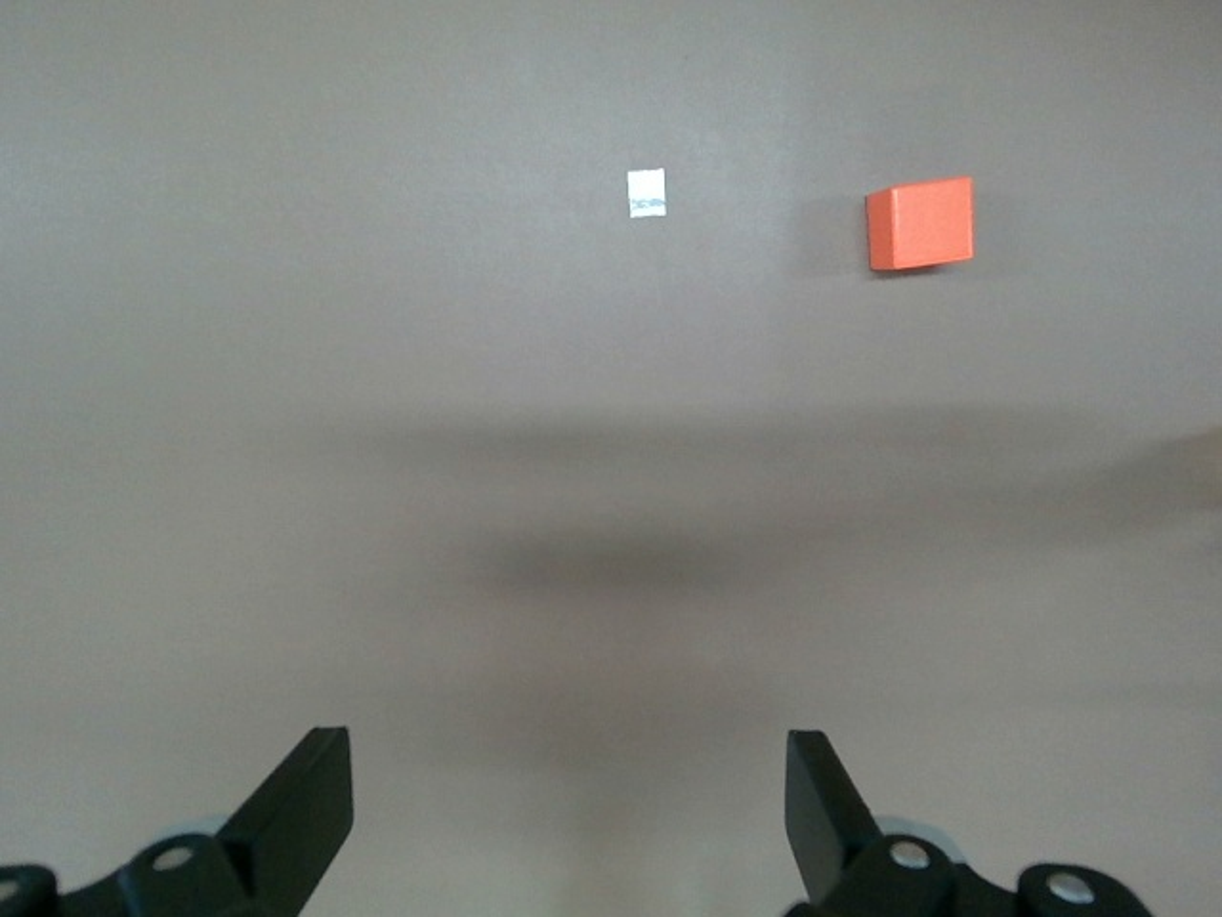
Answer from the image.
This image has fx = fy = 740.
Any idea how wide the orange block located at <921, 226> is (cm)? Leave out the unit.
6.3

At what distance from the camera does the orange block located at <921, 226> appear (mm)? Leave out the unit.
450

